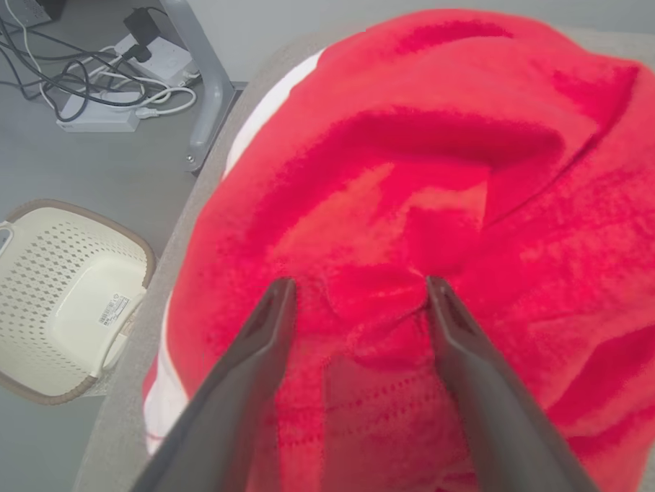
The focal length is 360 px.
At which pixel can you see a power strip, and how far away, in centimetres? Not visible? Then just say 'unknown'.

102,114, 82.7 cm

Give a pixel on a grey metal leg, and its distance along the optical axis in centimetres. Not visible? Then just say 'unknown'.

211,92, 68.4 cm

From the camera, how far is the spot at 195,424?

6.4 cm

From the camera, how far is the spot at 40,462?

55.3 cm

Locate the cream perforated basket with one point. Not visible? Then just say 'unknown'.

47,304

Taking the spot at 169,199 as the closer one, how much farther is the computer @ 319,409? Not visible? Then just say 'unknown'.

unknown

